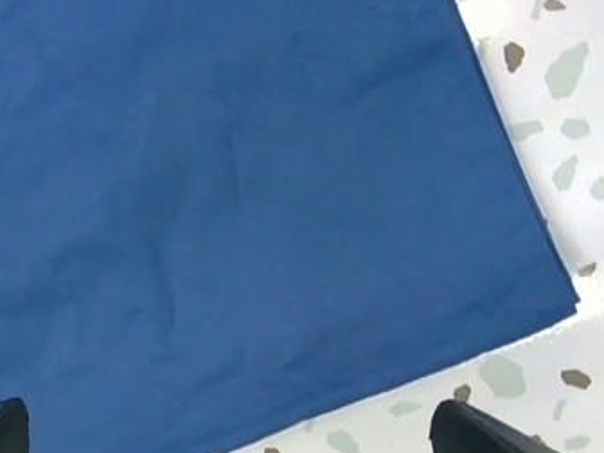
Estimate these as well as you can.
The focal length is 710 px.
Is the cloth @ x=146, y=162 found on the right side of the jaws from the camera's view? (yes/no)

no

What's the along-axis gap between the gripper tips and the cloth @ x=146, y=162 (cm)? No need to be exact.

21

